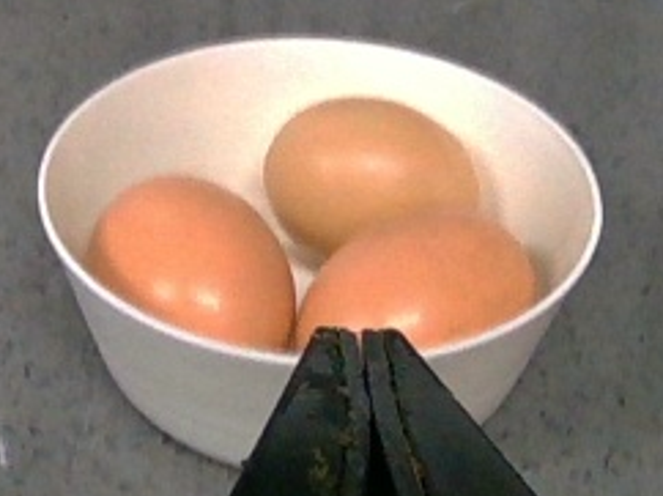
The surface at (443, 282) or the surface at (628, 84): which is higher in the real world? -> The surface at (443, 282)
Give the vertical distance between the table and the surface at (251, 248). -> 3.8cm
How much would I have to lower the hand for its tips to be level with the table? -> 10.6cm
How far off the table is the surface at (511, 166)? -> 3.5cm
